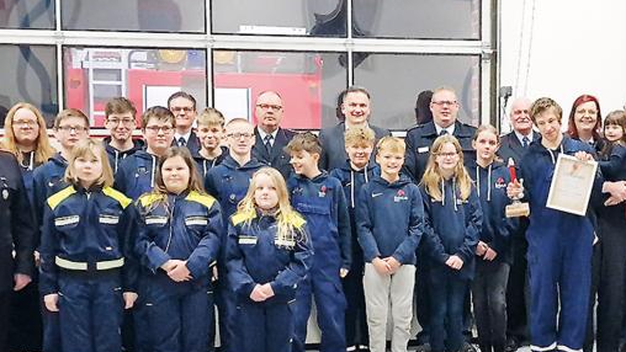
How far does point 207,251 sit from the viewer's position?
341cm

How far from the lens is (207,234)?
3.48 m

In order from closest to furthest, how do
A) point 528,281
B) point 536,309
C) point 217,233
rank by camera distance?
point 217,233, point 536,309, point 528,281

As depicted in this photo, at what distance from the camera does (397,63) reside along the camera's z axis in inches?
254

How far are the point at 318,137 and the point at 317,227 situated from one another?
0.85 m

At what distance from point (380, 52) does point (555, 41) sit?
132 centimetres

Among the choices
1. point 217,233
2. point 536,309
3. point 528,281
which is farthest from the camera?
point 528,281

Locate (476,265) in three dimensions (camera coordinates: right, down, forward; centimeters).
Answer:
(92, 51, 446)

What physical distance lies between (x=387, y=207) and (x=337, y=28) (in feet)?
7.55

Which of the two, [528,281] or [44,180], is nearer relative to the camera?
[44,180]

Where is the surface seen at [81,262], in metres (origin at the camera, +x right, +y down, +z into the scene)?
(-1.00, 0.38, 3.38)

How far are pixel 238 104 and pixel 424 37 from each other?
1497 millimetres

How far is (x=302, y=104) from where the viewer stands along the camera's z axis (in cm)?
622

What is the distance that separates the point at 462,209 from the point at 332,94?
222 cm

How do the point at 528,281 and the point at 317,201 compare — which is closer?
the point at 317,201

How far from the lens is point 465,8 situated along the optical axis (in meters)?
6.33

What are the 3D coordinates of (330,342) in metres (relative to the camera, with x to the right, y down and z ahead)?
(0.09, 0.88, 4.14)

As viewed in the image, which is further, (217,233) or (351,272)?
(351,272)

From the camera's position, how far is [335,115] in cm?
627

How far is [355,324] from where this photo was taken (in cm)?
446

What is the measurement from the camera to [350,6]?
6.06 metres

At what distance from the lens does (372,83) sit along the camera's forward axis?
253 inches

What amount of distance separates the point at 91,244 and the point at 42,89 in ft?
8.63
